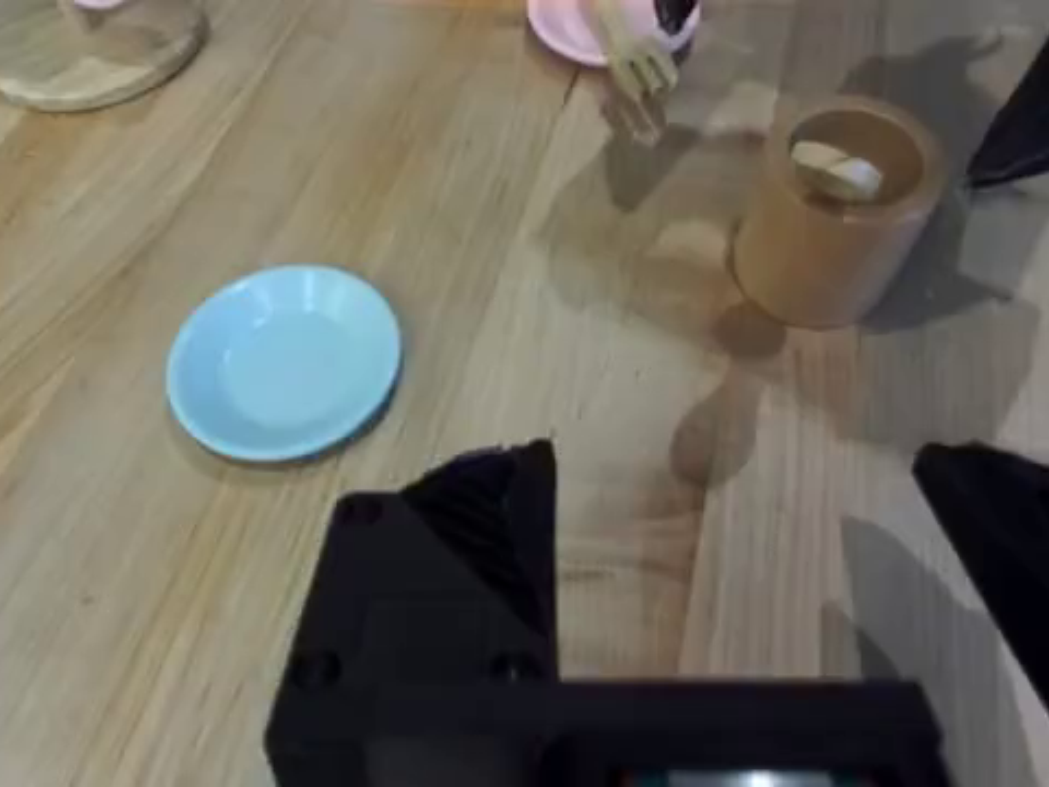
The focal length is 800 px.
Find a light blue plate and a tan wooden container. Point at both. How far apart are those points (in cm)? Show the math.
Light blue plate: at (285, 359), depth ≈ 28.3 cm
Tan wooden container: at (818, 248), depth ≈ 26.0 cm
Difference in the image plane ≈ 18.6 cm
Depth difference = 28.3 - 26.0 = 2.3 cm
Total distance = √(difference in the image plane² + depth difference²) = √(18.6² + 2.3²) = 18.7 cm
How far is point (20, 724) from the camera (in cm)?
22.6
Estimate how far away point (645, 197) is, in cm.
32.7
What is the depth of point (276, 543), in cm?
25.3
